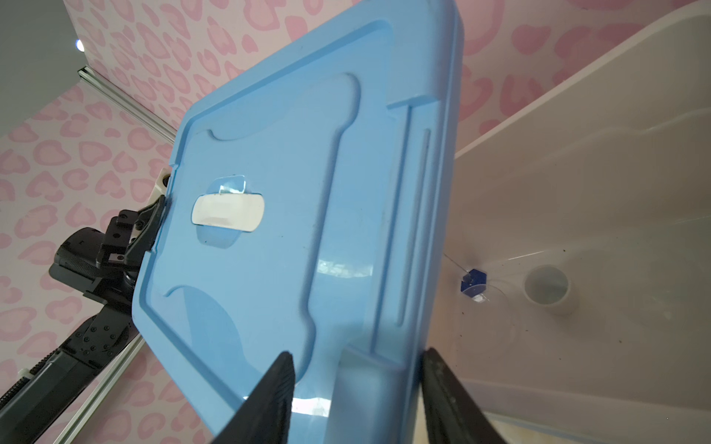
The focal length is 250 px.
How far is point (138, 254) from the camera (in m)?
0.286
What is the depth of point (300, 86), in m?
0.164
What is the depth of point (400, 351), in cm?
8.1
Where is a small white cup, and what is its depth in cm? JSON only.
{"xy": [546, 286], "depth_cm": 26.8}
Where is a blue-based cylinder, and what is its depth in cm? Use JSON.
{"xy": [474, 282], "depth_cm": 37.4}
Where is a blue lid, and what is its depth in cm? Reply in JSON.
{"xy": [307, 192], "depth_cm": 13.6}
